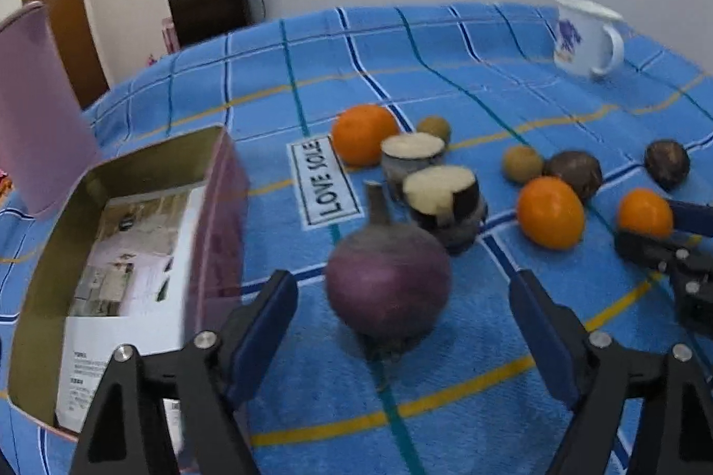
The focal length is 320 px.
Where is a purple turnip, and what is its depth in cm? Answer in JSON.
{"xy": [389, 272], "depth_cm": 10.8}
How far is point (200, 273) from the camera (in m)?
0.11
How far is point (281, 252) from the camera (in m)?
0.17
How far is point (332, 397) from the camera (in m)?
0.11
